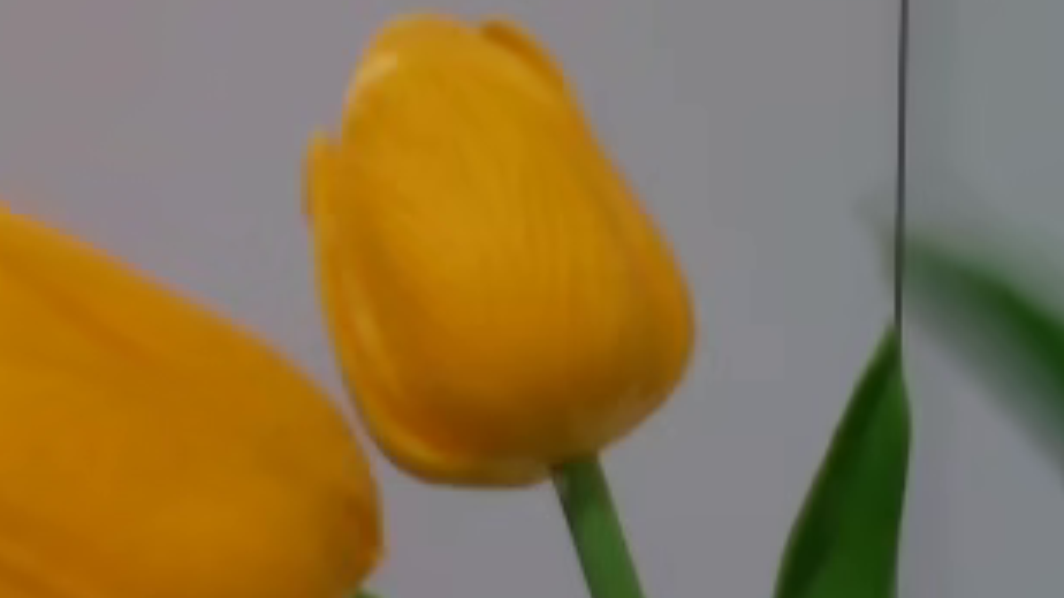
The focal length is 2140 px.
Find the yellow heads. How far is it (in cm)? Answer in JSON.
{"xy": [499, 243], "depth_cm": 19.7}
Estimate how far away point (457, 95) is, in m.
0.203
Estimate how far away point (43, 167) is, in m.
0.678
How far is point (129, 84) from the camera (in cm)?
68.9
